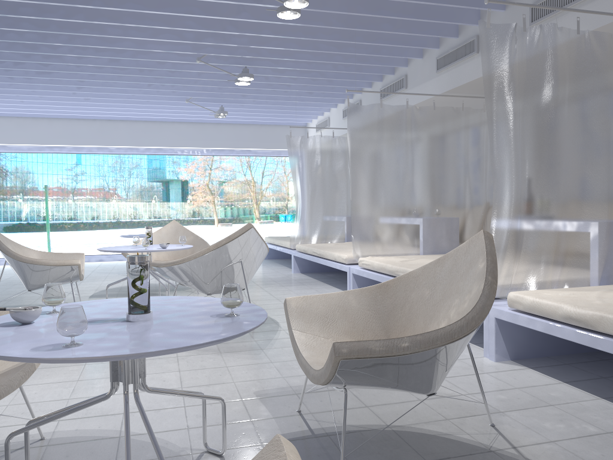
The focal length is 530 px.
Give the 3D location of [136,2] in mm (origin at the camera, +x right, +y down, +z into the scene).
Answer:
(-1354, -1811, 4221)

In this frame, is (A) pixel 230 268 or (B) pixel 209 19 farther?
(B) pixel 209 19

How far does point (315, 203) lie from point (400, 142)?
229cm

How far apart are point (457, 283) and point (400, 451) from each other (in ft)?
2.08

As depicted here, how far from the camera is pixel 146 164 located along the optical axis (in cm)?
1102

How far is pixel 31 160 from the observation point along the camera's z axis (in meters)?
10.4

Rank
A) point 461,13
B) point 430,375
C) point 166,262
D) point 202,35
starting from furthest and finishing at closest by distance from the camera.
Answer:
point 202,35 → point 461,13 → point 166,262 → point 430,375

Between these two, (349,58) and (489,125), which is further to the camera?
(349,58)

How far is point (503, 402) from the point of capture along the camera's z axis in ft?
7.53

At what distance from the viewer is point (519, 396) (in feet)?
7.76

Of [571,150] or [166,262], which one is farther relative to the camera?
[166,262]

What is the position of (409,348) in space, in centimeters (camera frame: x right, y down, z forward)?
(29, 33, 149)

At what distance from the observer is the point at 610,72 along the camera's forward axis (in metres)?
3.07

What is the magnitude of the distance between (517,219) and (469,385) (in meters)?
0.98

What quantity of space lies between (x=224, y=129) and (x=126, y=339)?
8.71 m

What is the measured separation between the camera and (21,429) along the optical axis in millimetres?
1530

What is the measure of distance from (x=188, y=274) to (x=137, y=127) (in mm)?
6100

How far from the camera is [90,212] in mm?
10753

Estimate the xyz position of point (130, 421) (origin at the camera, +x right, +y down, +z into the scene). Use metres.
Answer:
(-0.71, 0.77, 2.14)

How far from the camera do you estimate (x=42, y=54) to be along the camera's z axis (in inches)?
222

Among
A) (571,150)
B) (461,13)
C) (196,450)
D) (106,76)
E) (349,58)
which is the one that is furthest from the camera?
(106,76)

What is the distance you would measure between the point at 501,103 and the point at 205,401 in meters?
2.22

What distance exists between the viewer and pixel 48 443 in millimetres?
1951
